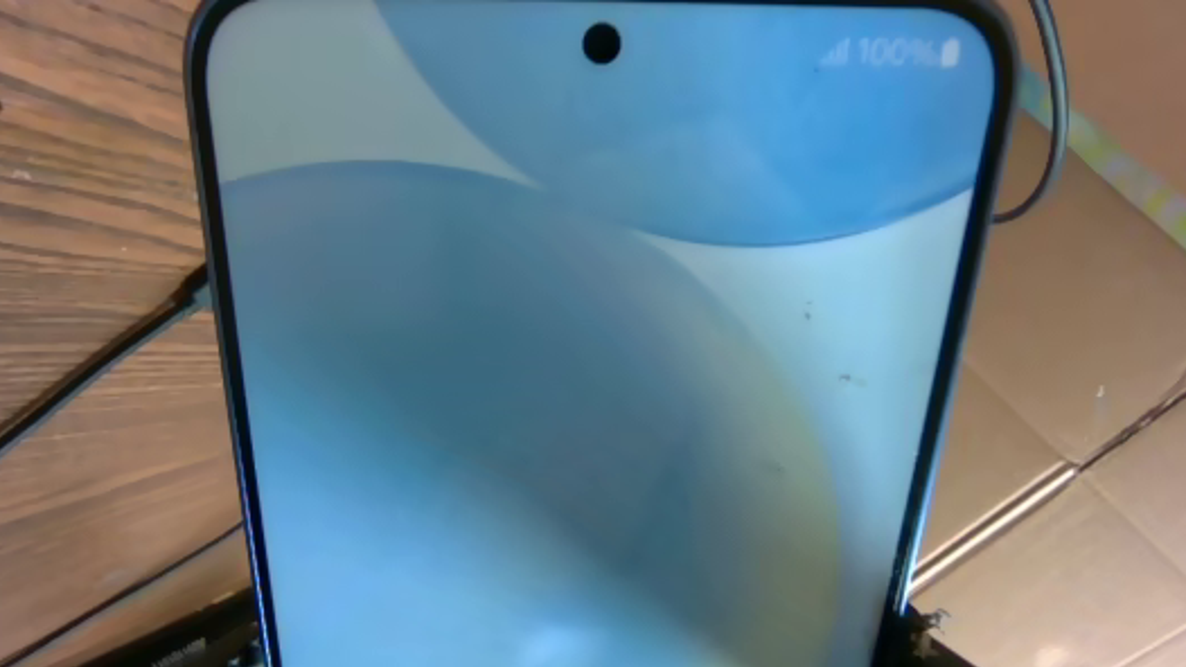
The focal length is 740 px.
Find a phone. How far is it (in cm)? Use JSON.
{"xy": [596, 221], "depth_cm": 7.1}
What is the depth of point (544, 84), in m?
0.067
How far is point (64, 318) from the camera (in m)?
0.209
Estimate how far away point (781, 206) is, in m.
0.071
